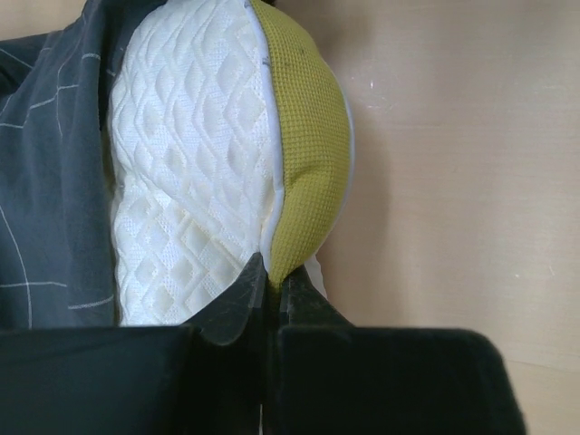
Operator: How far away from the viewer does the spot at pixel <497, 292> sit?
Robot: ~213 mm
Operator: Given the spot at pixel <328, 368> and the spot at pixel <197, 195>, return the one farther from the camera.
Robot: The spot at pixel <197, 195>
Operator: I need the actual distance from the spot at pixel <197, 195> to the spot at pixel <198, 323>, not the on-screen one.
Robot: ~95 mm
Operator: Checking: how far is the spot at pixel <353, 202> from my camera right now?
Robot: ~230 mm
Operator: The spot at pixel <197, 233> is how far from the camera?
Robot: ~176 mm
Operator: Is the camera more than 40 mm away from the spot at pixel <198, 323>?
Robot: Yep
